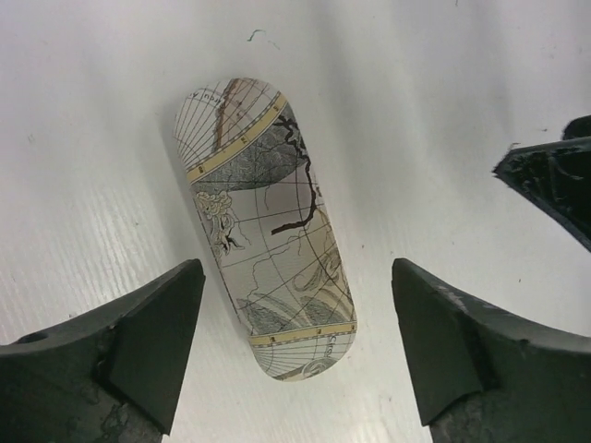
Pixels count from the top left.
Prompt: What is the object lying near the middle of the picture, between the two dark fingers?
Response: A map-patterned case

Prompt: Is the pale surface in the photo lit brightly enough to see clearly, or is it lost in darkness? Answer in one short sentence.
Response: It is lit brightly enough to see clearly.

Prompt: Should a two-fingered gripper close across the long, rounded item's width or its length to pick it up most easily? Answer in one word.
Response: Width

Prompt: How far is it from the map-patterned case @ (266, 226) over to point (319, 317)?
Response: Approx. 54 mm

